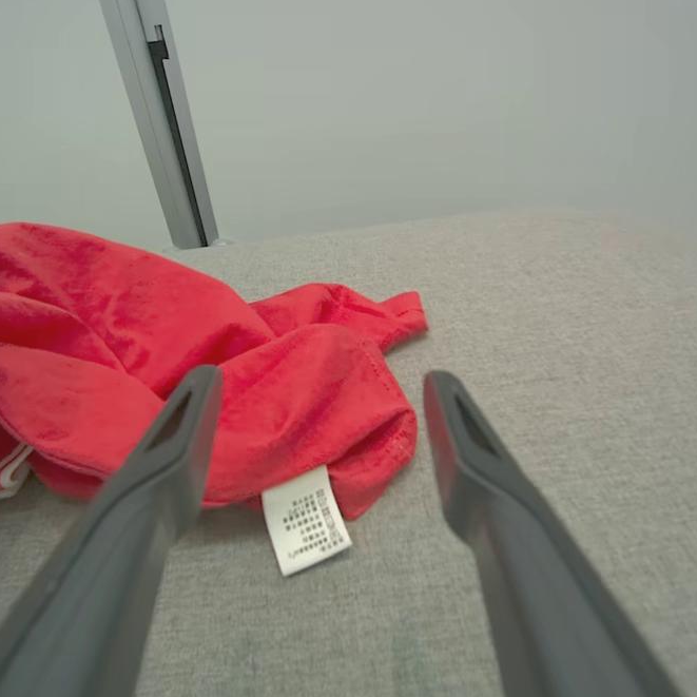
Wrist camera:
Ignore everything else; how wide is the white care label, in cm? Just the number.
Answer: 2.5
